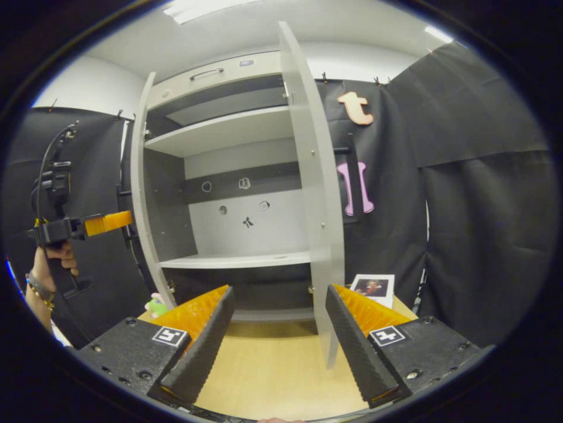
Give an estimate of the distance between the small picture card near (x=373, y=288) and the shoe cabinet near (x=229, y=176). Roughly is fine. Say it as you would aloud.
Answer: Seventy-eight centimetres.
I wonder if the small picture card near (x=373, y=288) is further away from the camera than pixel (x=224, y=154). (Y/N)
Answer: N.
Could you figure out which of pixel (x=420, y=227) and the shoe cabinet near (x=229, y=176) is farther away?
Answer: Pixel (x=420, y=227).
